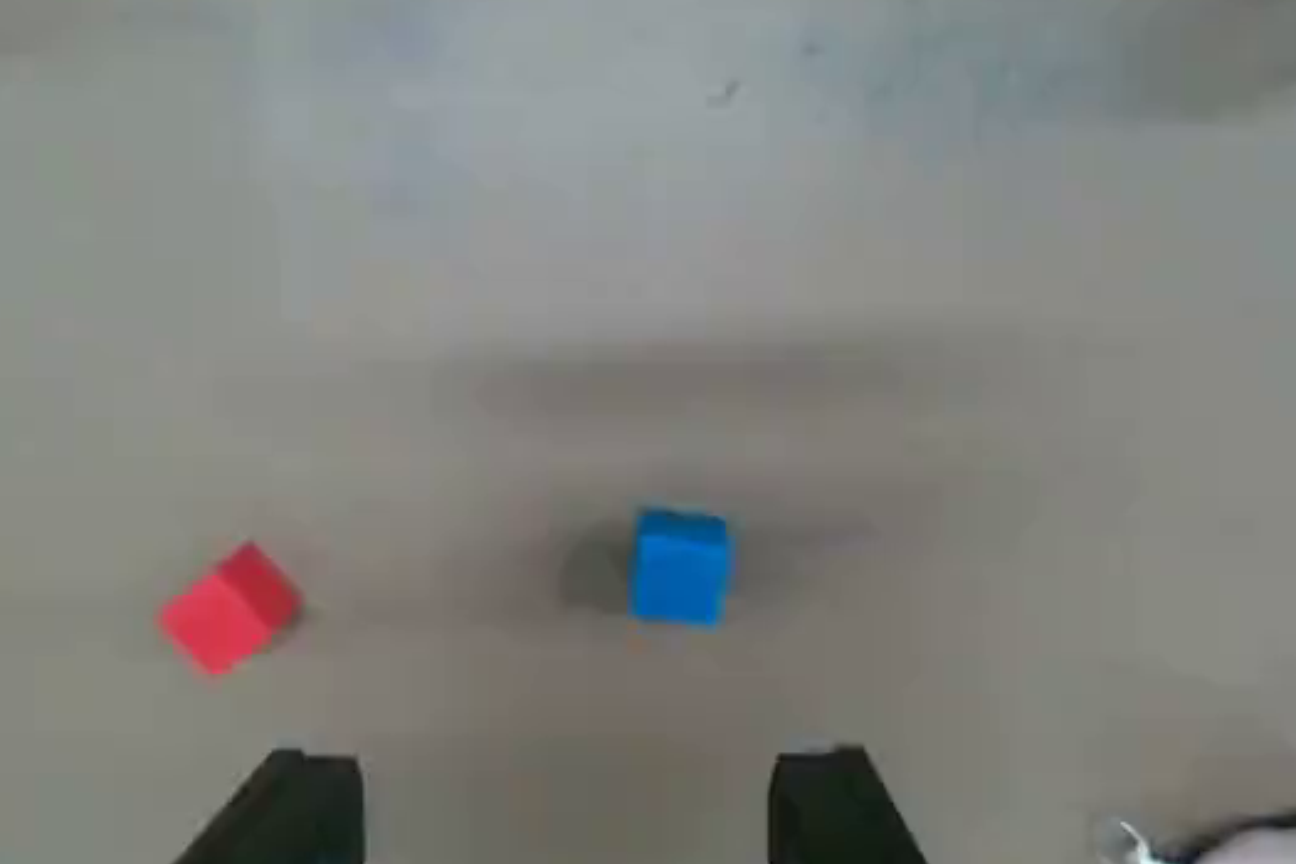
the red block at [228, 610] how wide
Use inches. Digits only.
2.0

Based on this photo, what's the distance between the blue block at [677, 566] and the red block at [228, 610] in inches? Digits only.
7.0

